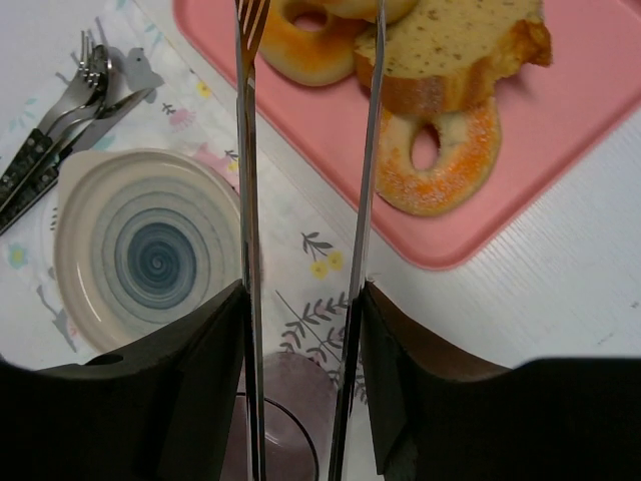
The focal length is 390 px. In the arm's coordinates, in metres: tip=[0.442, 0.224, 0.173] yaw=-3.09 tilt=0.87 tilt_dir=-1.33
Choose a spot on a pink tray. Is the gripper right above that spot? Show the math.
Pink tray: at (560, 150)
Going straight down, the gripper lands at: (355, 261)
Offset right in the image ≈ 0.137 m
Offset up in the image ≈ 0.077 m
Image right, in the arm's axes = (cos(yaw), sin(yaw)) = (cos(-3.09), sin(-3.09)) = (-0.999, -0.052)
Image up, in the arm's axes = (-sin(yaw), cos(yaw)) = (0.052, -0.999)
Move = offset right * image right + offset up * image up = 0.137 * (-0.999, -0.052) + 0.077 * (0.052, -0.999) = (-0.133, -0.084) m
Target = tip + move = (0.442, 0.224) + (-0.133, -0.084) = (0.309, 0.140) m
Length of the move = sqrt((-0.133)^2 + (-0.084)^2) = 0.157 m
Lined up (within 0.02 m)? 0.157 >= 0.02, so no
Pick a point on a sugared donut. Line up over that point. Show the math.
Sugared donut: at (440, 155)
Going straight down, the gripper lands at: (355, 261)
Offset right in the image ≈ 0.057 m
Offset up in the image ≈ 0.070 m
Image right, in the arm's axes = (cos(yaw), sin(yaw)) = (cos(-3.09), sin(-3.09)) = (-0.999, -0.052)
Image up, in the arm's axes = (-sin(yaw), cos(yaw)) = (0.052, -0.999)
Move = offset right * image right + offset up * image up = 0.057 * (-0.999, -0.052) + 0.070 * (0.052, -0.999) = (-0.053, -0.073) m
Target = tip + move = (0.442, 0.224) + (-0.053, -0.073) = (0.389, 0.151) m
Length of the move = sqrt((-0.053)^2 + (-0.073)^2) = 0.090 m
Lined up already (within 0.02 m)? 0.090 >= 0.02, so no
